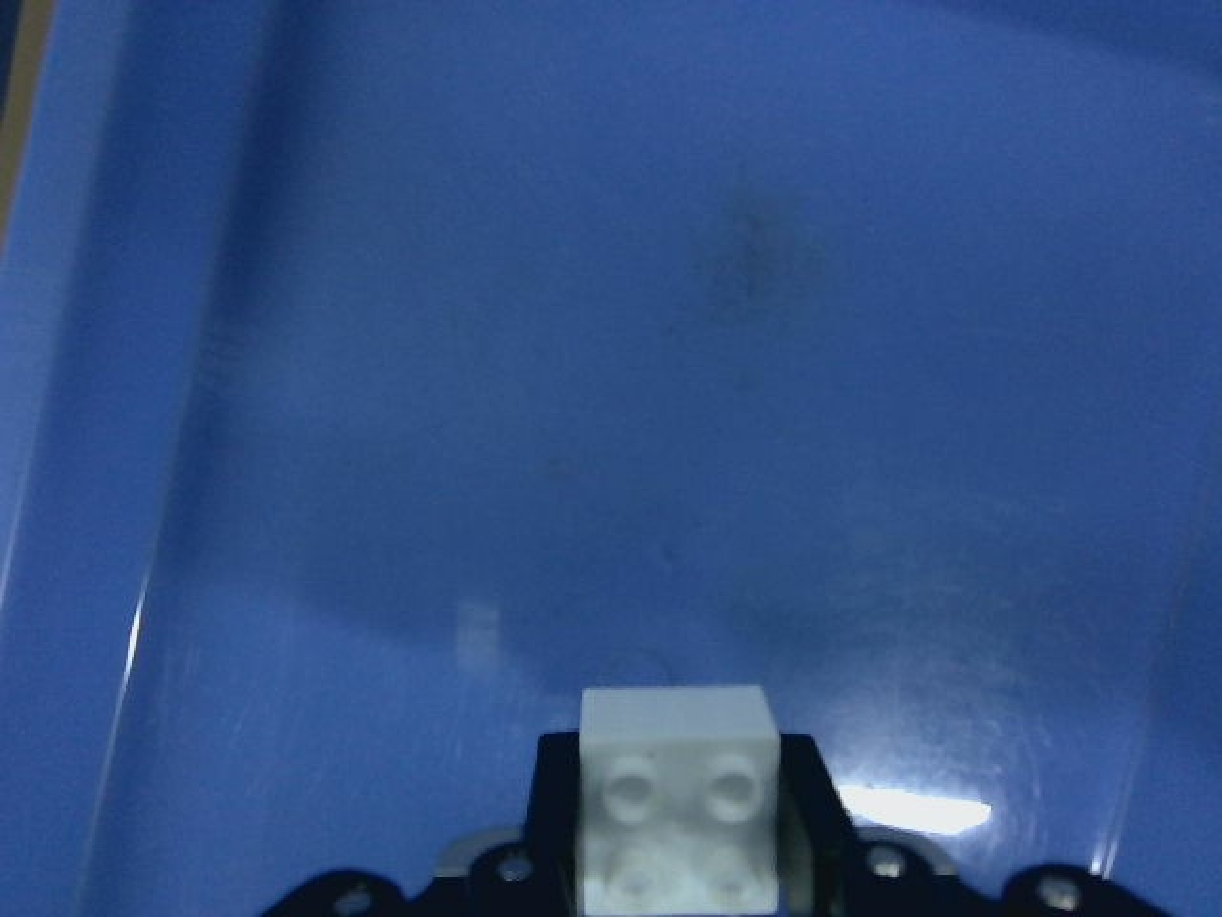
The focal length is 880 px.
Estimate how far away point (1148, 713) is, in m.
0.187
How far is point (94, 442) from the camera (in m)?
0.166
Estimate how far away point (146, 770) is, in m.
0.189
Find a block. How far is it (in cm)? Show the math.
Pixel: (680, 763)
Edges: (583, 801), (776, 801)
Apparent size = 776 - 583 = 193 px
True size: about 3.0 cm
Distance from the camera = focal length * true size / apparent size = 880 * 3.0 / 193 = 13.7 cm
